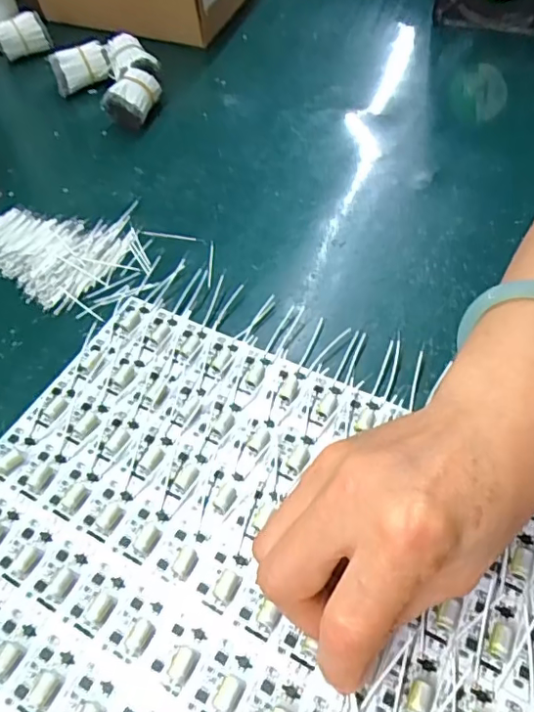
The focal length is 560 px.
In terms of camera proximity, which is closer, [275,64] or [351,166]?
[351,166]

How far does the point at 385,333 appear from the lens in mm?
334

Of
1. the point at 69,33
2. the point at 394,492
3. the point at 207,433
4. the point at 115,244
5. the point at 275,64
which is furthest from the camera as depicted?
the point at 69,33

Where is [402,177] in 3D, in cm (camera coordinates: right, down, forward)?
(10.2, -13.5, 41.6)

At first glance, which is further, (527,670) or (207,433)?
(207,433)

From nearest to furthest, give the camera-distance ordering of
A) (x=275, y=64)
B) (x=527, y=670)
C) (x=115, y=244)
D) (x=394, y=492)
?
(x=394, y=492) → (x=527, y=670) → (x=115, y=244) → (x=275, y=64)

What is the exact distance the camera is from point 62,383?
325mm

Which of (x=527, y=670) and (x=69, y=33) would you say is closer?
(x=527, y=670)

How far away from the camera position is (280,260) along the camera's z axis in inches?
14.86

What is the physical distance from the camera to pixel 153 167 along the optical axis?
443 mm

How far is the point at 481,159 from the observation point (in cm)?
42.4

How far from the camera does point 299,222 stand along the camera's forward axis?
39.8 cm

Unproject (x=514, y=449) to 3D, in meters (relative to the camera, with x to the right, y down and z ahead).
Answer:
(0.092, 0.034, 0.204)

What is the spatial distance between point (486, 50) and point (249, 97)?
0.24 m

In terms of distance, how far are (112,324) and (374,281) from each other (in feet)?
0.56

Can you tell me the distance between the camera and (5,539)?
27.2 cm

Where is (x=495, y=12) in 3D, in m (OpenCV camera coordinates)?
(0.221, -0.333, 0.529)

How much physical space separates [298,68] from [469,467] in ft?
1.41

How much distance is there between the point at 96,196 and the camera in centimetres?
42.5

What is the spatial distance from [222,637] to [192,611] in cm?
1.7

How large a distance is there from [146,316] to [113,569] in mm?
153

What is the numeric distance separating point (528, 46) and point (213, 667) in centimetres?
59.1

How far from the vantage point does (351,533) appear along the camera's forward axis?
19.3 centimetres
